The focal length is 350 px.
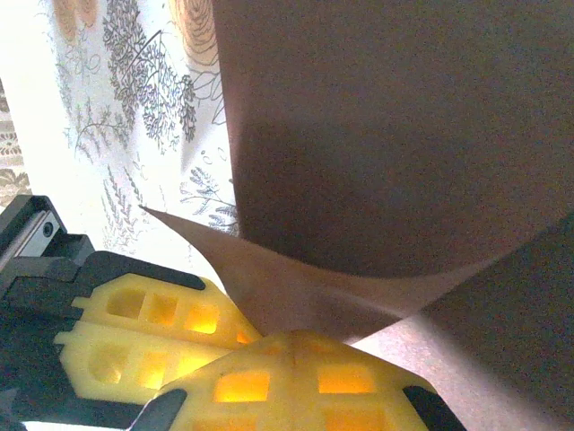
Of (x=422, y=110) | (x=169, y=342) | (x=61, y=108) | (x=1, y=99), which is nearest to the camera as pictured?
(x=422, y=110)

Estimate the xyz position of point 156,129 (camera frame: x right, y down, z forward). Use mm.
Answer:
(-56, -36, 147)

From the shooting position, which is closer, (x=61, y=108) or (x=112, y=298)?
(x=112, y=298)

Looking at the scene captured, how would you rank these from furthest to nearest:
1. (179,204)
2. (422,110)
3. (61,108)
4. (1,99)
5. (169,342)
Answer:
(1,99)
(61,108)
(179,204)
(169,342)
(422,110)

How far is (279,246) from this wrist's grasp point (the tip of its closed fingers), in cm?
2.9

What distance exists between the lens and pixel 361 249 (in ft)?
0.269

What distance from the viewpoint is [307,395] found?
0.061m

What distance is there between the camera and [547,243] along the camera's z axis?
2.13 inches

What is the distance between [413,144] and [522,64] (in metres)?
0.021

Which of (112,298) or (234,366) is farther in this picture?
(112,298)

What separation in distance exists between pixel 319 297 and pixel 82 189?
0.252 meters

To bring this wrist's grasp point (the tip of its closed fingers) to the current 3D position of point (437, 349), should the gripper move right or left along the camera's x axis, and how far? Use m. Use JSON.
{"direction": "right", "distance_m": 0.030}

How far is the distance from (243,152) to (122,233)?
5.98 inches

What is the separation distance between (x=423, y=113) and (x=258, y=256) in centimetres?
5.9

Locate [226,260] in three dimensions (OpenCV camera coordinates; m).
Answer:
(-0.020, 0.015, 0.112)

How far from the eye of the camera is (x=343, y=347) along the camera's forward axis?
0.078 m

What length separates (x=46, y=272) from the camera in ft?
0.340

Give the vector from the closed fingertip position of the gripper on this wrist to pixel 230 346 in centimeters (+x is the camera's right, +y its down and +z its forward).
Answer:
(-2.0, 0.5, 1.6)

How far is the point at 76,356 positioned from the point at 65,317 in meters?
0.012

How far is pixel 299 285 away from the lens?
9.4cm

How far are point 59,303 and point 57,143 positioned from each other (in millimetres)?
256

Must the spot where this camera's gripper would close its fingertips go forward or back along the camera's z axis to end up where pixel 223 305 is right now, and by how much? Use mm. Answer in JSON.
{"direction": "forward", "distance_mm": 25}

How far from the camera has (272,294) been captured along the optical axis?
10.2 cm

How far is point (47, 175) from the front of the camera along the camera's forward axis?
0.379 m

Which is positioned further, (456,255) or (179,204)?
(179,204)

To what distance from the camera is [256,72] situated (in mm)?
93

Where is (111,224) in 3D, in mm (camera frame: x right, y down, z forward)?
(-121, 7, 237)
